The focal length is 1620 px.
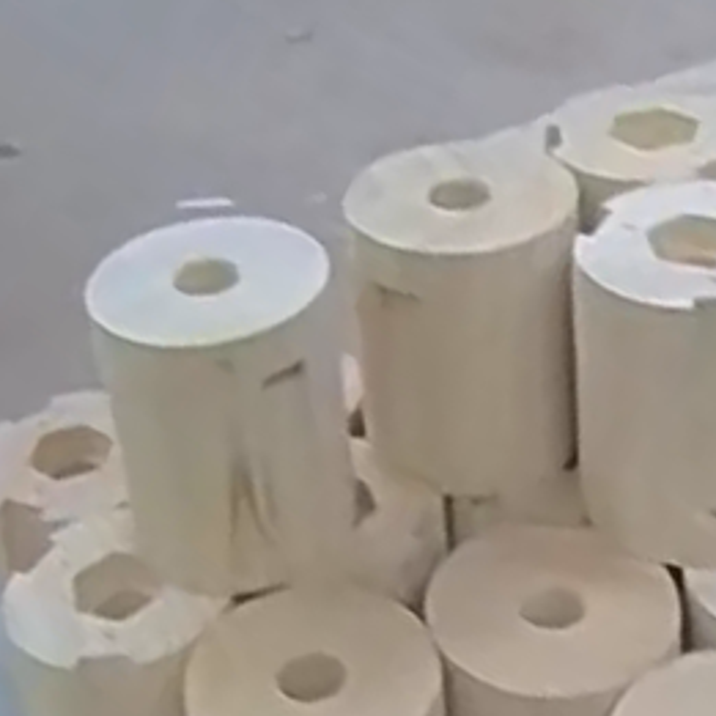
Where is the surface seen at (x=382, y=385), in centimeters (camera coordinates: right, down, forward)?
(0.8, 0.9, 57.0)

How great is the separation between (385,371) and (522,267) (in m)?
0.069

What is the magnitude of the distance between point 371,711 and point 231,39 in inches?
27.59

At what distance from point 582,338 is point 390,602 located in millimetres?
105

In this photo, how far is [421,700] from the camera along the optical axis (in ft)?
1.611

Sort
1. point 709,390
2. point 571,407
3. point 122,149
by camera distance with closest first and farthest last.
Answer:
point 709,390 → point 571,407 → point 122,149

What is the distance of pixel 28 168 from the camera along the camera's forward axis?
1012mm

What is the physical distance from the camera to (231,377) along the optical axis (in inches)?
19.22

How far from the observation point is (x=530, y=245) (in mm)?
520

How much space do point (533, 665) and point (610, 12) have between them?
0.686 m

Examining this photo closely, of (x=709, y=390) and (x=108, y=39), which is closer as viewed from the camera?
(x=709, y=390)

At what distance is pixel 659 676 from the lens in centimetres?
50.0

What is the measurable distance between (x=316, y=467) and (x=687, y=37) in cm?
62.9

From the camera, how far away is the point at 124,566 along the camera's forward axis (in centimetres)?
56.1

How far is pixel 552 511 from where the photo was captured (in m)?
0.569

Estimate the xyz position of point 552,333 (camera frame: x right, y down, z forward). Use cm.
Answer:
(6.3, -0.8, 53.5)

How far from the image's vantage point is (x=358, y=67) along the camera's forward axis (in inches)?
42.87

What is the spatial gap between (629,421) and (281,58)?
0.629 meters

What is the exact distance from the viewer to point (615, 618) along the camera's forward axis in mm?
518

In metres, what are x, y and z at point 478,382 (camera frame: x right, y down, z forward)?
(0.041, 0.008, 0.557)

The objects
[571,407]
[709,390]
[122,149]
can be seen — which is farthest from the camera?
[122,149]

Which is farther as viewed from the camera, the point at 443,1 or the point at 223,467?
the point at 443,1
